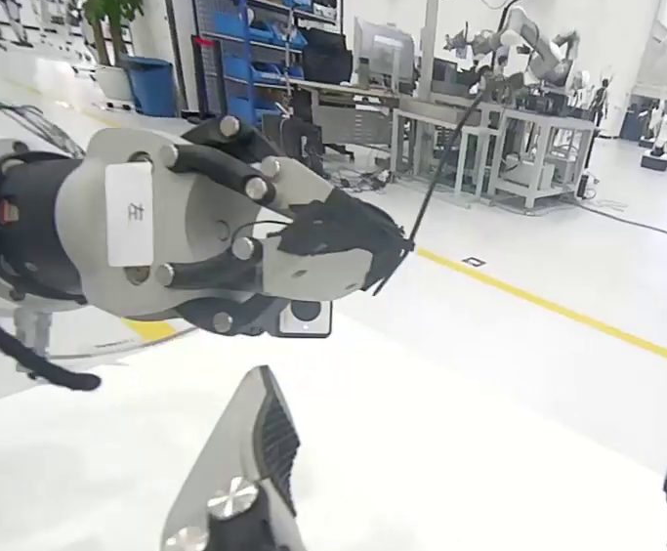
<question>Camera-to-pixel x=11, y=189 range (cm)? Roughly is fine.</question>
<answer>Maybe 23 cm.</answer>
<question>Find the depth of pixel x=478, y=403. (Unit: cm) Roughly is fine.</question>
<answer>The depth is 48 cm.</answer>
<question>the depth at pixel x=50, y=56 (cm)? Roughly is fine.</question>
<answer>612 cm.</answer>
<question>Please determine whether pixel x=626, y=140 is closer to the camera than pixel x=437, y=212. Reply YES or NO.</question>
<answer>NO.</answer>
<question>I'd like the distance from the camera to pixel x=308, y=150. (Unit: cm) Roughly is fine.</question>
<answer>Its depth is about 401 cm.</answer>
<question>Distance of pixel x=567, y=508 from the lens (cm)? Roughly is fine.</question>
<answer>Estimated at 33 cm.</answer>
